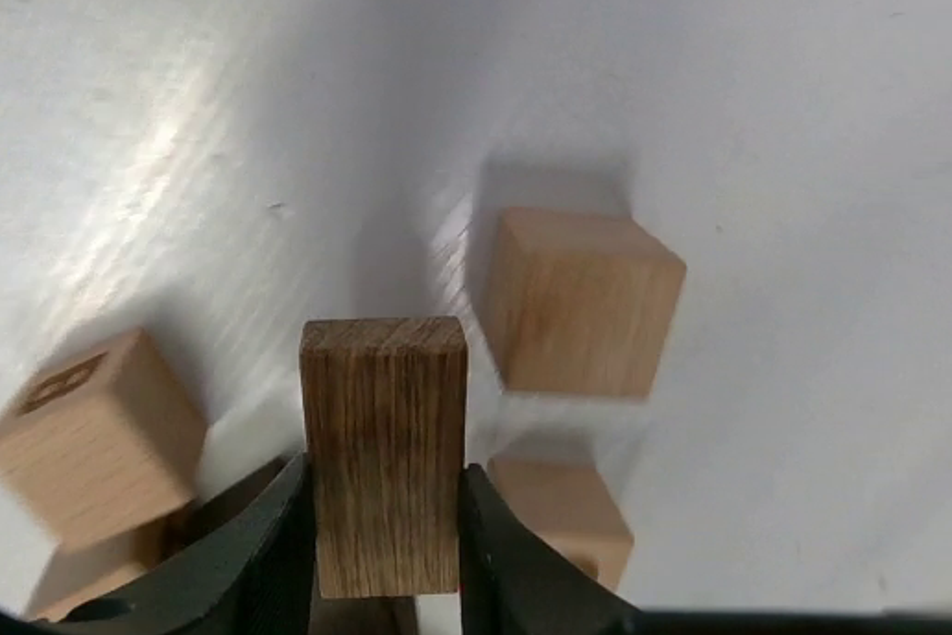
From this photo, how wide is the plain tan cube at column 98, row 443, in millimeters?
41 mm

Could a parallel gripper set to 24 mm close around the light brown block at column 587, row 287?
no

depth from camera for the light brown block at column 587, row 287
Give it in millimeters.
144 mm

